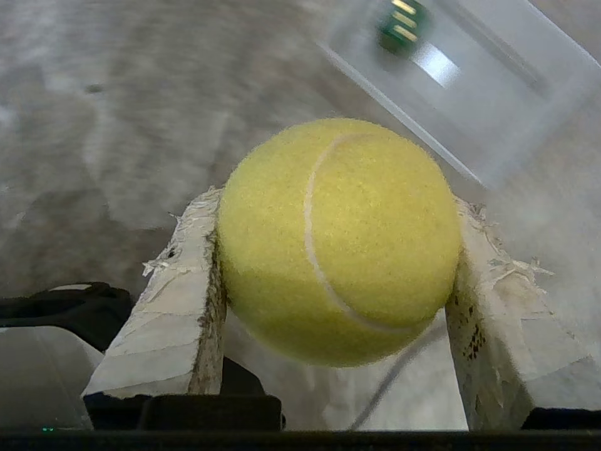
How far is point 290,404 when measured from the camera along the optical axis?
593 millimetres

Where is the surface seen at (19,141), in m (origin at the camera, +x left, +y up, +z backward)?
(0.396, 0.119, -0.563)

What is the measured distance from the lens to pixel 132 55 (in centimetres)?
53.9

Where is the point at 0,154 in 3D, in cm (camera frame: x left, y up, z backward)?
(42.6, 10.1, -56.6)

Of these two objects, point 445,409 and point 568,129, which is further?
point 445,409

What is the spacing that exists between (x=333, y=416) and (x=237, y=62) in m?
0.516

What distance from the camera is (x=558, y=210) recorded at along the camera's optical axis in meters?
0.537

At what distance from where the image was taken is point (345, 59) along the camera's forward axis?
524 millimetres

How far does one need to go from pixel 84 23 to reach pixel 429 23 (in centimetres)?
45.4

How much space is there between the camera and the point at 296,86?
1.746ft

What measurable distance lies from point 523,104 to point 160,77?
477 mm

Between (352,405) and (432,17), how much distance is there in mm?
540

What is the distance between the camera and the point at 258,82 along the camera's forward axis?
21.02 inches

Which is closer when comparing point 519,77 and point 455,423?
point 519,77

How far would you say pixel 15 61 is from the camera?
549mm

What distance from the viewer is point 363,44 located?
52.1cm

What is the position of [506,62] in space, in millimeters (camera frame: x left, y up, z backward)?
(-263, 208, -514)

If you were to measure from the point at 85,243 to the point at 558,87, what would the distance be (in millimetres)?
670

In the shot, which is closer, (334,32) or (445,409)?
(334,32)

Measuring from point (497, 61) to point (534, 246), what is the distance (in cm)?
24.8

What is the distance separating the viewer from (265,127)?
542 mm
